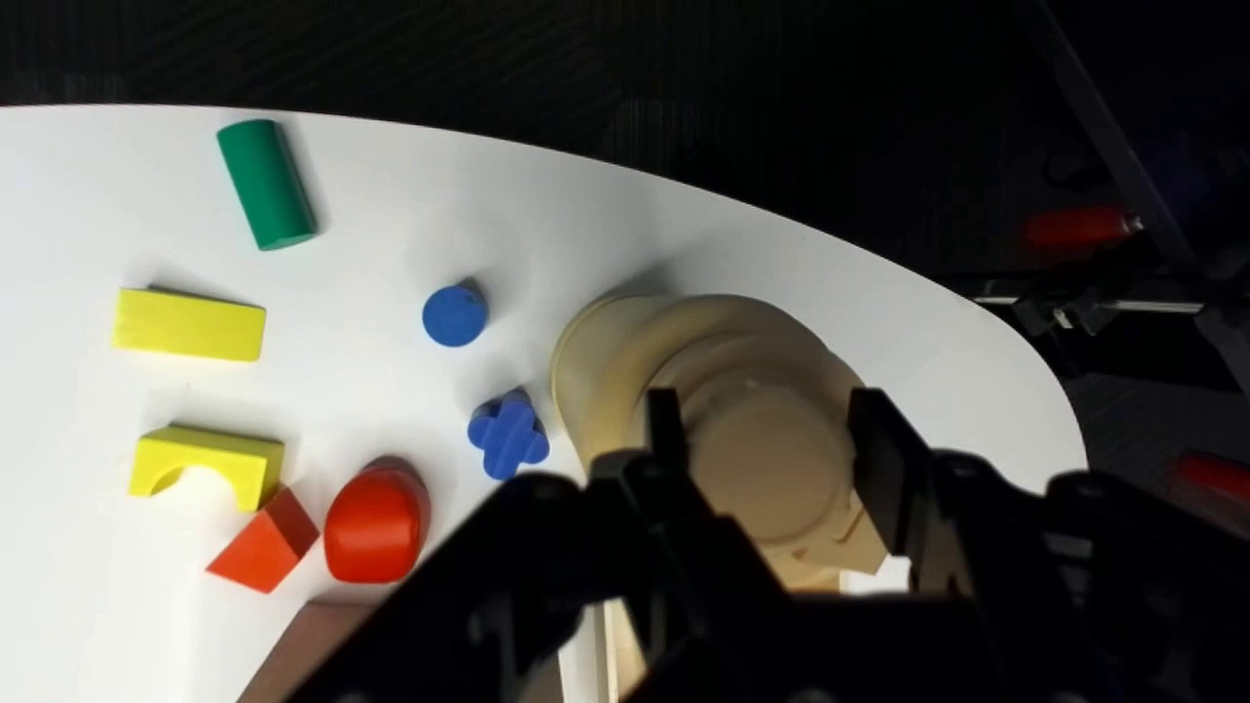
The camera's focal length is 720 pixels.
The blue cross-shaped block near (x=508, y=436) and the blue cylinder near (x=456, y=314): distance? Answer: approximately 71 mm
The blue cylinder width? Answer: approximately 31 mm
